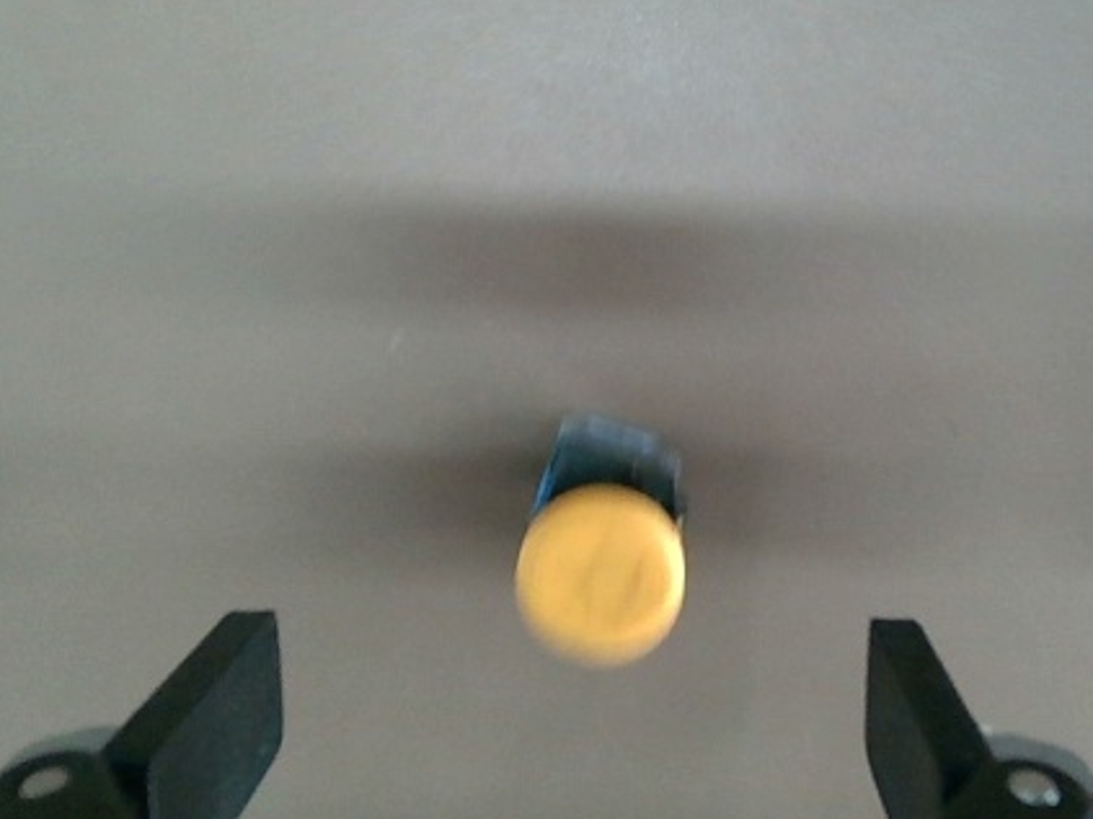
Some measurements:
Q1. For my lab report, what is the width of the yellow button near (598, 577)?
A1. about 3.8 cm

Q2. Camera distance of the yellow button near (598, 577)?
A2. about 22.7 cm

